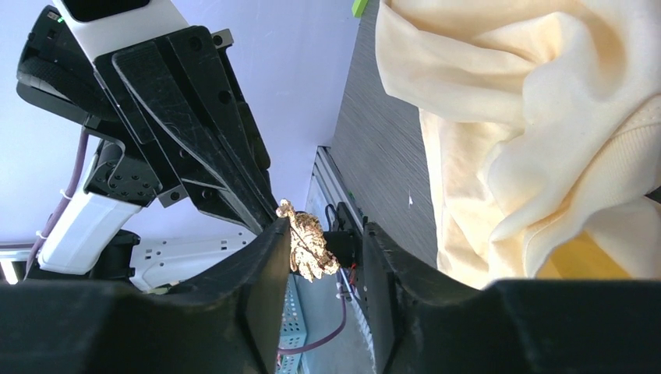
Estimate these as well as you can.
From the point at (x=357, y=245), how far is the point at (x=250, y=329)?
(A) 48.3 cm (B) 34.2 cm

(A) 48.3 cm

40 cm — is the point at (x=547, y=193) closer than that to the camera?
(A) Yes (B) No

(A) Yes

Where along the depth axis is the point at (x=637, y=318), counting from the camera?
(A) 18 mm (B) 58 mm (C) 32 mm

(C) 32 mm

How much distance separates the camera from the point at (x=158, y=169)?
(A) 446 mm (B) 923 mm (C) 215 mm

(C) 215 mm

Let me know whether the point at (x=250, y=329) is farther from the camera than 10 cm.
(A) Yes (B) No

(B) No

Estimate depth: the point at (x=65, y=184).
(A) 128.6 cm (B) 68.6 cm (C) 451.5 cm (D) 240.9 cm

(B) 68.6 cm

